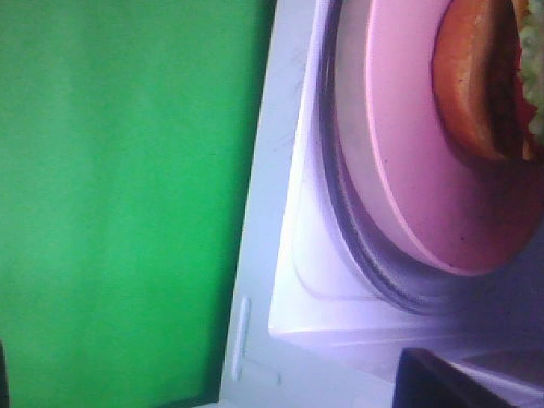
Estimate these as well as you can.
**Question:** Am I, at my fingertips, closer than 20 cm to the burger @ column 496, row 80?
**Answer:** no

**Question:** Am I, at my fingertips, closer than 10 cm to the pink plate @ column 403, row 140?
**Answer:** no

